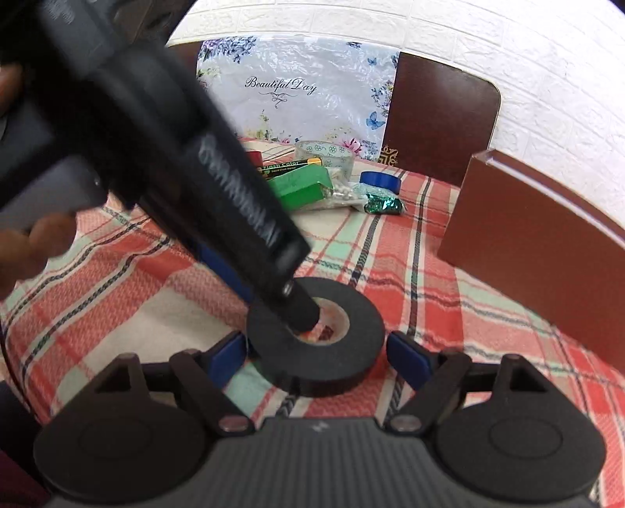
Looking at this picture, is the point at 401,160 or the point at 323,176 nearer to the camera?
the point at 323,176

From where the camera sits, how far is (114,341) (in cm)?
13.2

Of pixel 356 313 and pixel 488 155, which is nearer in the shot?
pixel 356 313

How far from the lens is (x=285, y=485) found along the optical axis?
0.039m

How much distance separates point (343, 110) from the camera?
1.685 ft

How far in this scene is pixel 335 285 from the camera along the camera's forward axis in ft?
0.532

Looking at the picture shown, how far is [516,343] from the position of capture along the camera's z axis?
180mm

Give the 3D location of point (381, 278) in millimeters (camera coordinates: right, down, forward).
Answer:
(48, 6, 225)

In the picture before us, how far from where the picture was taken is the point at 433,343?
17.2 centimetres

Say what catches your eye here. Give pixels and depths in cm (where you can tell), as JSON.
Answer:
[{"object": "dark brown chair", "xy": [441, 117], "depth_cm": 46.0}, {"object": "white brick-patterned wall", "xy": [508, 47]}]

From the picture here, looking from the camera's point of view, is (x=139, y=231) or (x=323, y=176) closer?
(x=139, y=231)

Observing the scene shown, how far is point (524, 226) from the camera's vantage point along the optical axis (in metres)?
0.196

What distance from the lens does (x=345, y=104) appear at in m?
0.506

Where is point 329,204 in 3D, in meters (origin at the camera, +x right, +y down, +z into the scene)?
(0.011, -0.069, 0.304)

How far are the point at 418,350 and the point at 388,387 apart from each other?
4.6 cm

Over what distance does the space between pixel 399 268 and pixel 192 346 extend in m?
0.173

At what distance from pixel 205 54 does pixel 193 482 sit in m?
0.780

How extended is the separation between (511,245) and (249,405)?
23.3cm
